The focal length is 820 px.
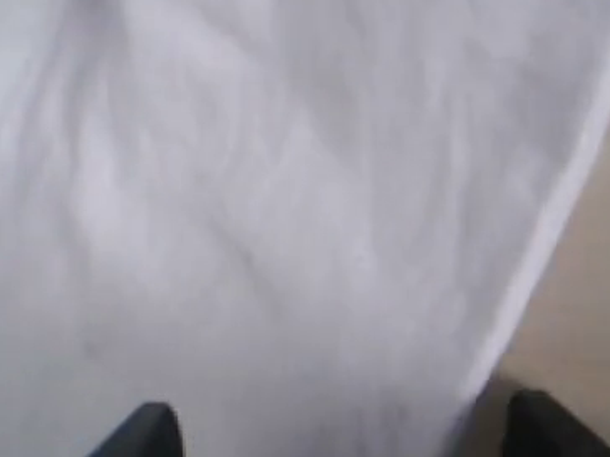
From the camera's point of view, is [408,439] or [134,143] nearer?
[408,439]

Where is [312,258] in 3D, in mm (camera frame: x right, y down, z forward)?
(1, 5, 138)

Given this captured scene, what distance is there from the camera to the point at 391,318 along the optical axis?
0.130 meters

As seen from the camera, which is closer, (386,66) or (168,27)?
(386,66)

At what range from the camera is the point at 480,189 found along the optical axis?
120 millimetres

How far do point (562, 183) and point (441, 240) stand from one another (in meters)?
0.020

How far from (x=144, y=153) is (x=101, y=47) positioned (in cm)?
2.4

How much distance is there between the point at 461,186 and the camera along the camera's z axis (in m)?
0.122

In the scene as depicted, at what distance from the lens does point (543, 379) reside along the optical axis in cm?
11.9

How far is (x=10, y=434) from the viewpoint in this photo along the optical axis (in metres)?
0.198

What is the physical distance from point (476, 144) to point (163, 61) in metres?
0.066

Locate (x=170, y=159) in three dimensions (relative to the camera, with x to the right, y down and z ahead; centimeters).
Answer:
(-2.6, -1.3, 15.9)

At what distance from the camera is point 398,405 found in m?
0.131

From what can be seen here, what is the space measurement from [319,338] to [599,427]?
4.7cm

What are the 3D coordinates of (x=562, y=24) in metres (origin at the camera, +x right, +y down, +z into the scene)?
(0.035, -0.028, 0.111)

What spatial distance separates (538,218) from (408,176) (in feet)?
0.071

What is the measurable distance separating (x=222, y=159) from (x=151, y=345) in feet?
0.136

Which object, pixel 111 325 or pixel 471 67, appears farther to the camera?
pixel 111 325

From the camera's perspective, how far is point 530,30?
114mm

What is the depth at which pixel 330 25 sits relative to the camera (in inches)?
5.23

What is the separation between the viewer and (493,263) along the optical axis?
0.119 metres
